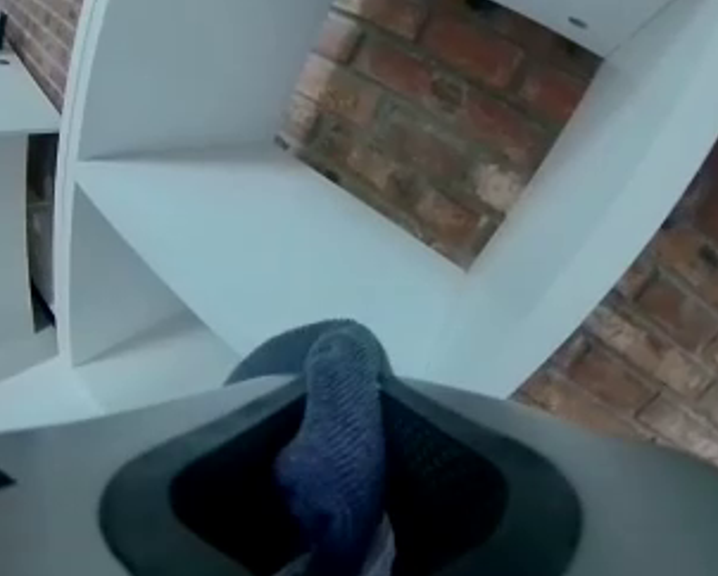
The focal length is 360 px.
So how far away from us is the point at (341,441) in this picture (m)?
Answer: 0.092 meters
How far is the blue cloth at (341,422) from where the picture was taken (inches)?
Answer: 3.8 inches
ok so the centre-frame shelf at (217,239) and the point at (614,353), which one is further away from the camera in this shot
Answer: the point at (614,353)
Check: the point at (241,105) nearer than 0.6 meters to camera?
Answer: yes
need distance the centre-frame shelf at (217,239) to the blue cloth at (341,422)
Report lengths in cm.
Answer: 16.4 centimeters
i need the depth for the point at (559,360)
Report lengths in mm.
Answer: 428 millimeters
